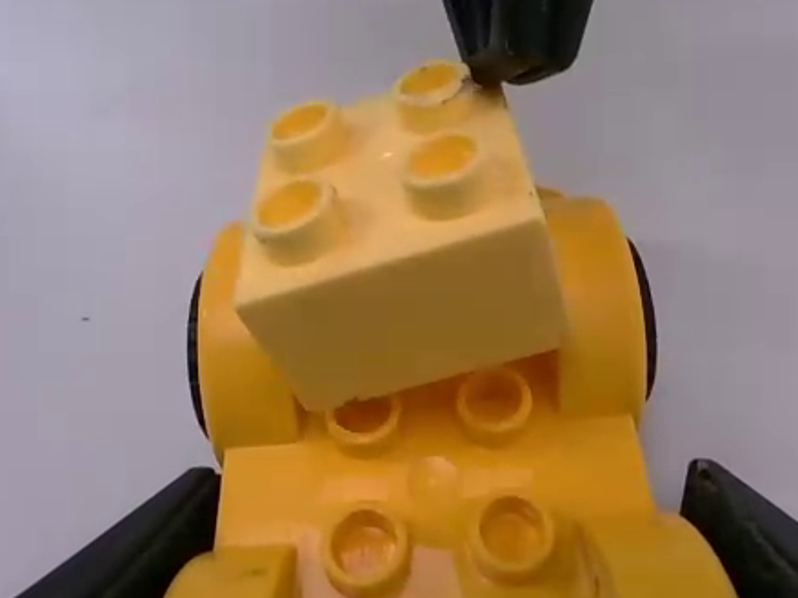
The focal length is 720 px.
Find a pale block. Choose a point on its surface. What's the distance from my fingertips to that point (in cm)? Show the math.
Where the fingertips would meet: at (452, 506), depth ≈ 9.5 cm
Pale block: at (406, 297), depth ≈ 7.4 cm
Ahead = object depth - fingertip depth = 7.4 - 9.5 = -2.1 cm
Right of the fingertips ≈ -0.5 cm
Down from the fingertips ≈ -2.9 cm
Total distance = √(ahead² + right² + down²) = √((-2.1)² + (-0.5)² + (-2.9)²) = 3.6 cm
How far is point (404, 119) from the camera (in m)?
0.085
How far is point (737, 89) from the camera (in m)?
0.161
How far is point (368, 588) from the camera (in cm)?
7.5
